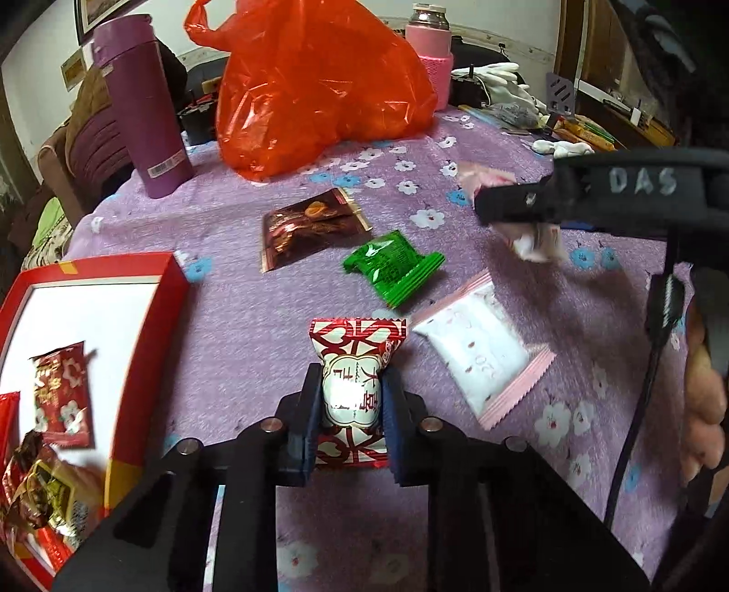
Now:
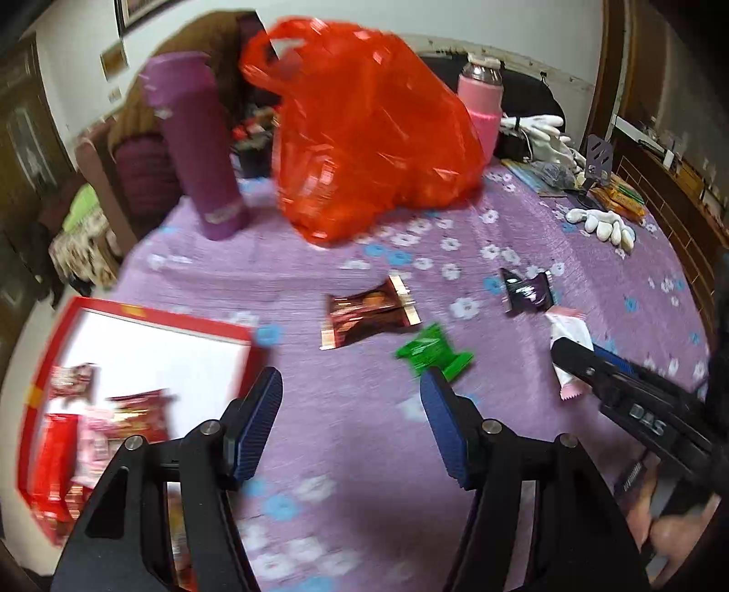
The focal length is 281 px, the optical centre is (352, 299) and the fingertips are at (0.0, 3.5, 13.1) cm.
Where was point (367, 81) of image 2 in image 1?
[300, 15]
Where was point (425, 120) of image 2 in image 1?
[368, 55]
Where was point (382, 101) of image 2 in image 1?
[321, 36]
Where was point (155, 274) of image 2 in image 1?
[96, 237]
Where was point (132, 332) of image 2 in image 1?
[69, 295]
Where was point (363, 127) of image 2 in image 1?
[301, 60]
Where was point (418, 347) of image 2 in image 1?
[371, 250]
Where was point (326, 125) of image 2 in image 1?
[262, 63]
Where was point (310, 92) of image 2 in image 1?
[246, 35]
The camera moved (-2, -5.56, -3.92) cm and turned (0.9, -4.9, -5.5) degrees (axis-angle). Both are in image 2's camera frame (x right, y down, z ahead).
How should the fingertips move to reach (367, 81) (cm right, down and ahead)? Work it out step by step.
Same point in image 1: (300, 15)
Lens distortion: too large to triangulate
Estimated depth ≈ 17.9 cm
Right of the camera ≈ 1.2 cm
Down from the camera ≈ -17.8 cm
Offset = (right, down, depth) - fingertips = (1.2, -17.8, 17.9) - (0.0, 3.5, 13.1) = (1.2, -21.3, 4.8) cm
Would the fingertips close on that exact spot? no
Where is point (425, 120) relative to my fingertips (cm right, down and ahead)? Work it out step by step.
Same point in image 1: (368, 55)
Lens distortion: too large to triangulate
Estimated depth ≈ 24.3 cm
Right of the camera ≈ 7.7 cm
Down from the camera ≈ -18.6 cm
Offset = (right, down, depth) - fingertips = (7.7, -18.6, 24.3) - (0.0, 3.5, 13.1) = (7.7, -22.1, 11.2) cm
Would the fingertips close on that exact spot? no
